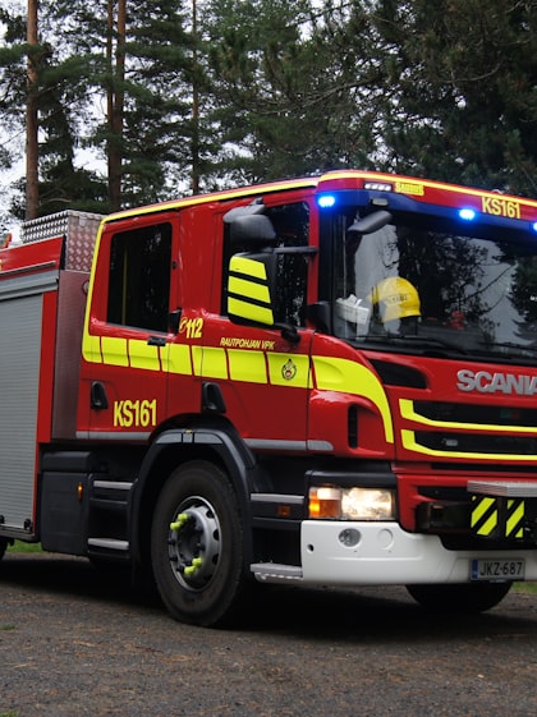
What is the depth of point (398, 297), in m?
7.855
